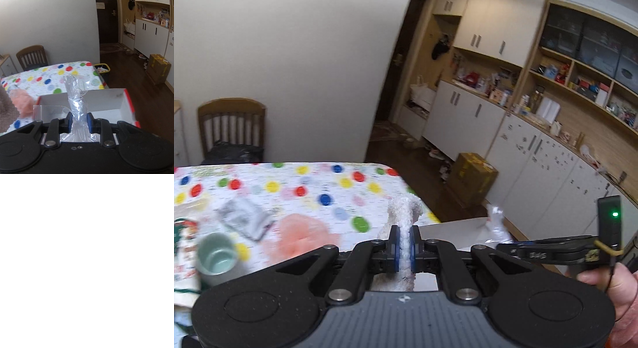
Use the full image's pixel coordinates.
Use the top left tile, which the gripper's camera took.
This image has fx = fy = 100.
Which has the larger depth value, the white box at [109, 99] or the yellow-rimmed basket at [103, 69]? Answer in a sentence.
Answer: My answer is the yellow-rimmed basket.
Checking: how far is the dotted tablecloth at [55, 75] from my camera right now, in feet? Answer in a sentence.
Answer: Its depth is about 1.8 ft.
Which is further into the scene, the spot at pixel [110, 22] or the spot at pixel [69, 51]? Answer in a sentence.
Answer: That's the spot at pixel [110, 22].
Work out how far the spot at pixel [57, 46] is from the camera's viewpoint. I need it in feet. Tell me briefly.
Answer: About 3.9 ft.
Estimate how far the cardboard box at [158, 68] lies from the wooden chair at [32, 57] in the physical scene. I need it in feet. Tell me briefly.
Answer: ~6.2 ft
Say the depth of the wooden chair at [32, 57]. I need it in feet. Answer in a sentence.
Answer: The wooden chair at [32, 57] sits about 3.8 ft away.
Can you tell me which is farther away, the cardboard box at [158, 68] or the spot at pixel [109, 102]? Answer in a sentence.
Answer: The farther one is the cardboard box at [158, 68].
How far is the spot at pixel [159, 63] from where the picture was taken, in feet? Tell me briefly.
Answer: About 4.0 ft.
